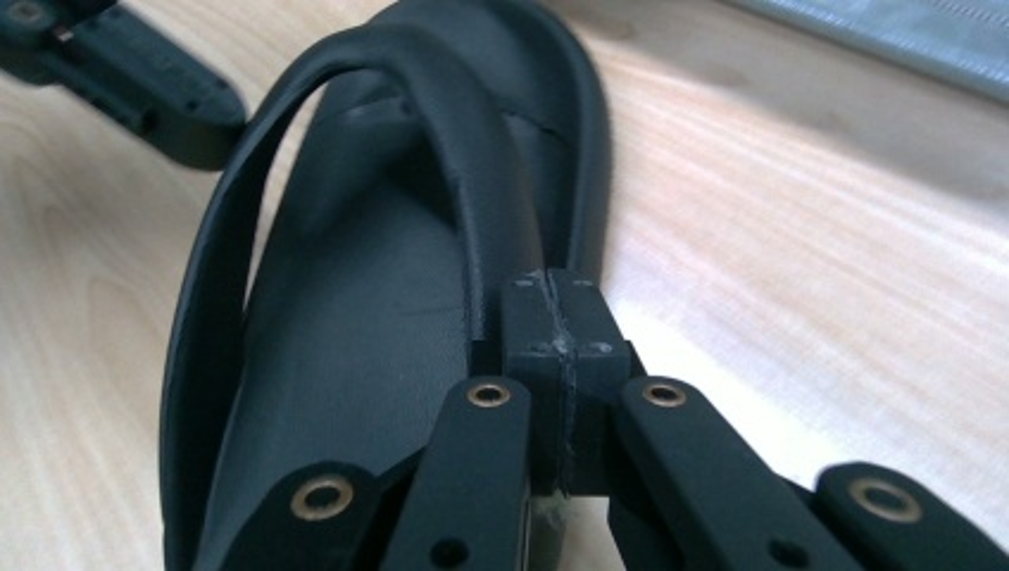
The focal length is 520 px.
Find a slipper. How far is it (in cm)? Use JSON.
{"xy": [431, 84], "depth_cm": 11.7}
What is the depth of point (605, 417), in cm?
7.8
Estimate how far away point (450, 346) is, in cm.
13.4
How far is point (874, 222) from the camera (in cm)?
15.4
